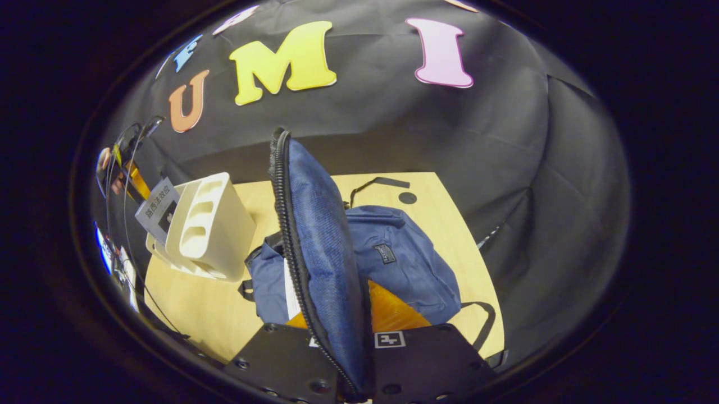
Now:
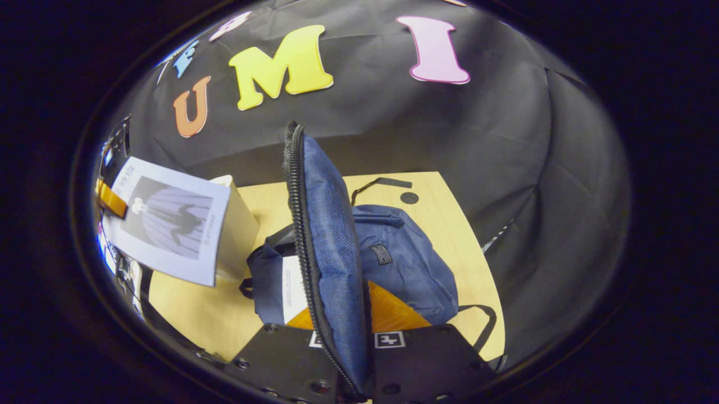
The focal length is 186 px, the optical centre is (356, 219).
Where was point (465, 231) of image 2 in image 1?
[462, 231]
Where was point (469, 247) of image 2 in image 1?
[467, 246]
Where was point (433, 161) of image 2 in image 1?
[431, 162]
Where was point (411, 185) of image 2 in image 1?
[409, 185]
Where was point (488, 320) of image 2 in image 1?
[487, 316]
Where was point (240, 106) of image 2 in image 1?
[238, 101]
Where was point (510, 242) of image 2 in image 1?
[503, 242]
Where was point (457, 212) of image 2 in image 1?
[454, 212]
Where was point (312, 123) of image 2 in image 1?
[311, 121]
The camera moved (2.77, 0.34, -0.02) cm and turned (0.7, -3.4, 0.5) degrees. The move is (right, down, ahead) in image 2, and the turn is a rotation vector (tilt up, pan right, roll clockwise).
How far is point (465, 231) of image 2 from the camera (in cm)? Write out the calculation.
Match in image 1: (462, 231)
Lens distortion: too large to triangulate
Depth by eye ~ 39.0 cm
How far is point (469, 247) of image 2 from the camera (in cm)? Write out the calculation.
Match in image 1: (467, 246)
Lens distortion: too large to triangulate
Depth by eye ~ 35.5 cm
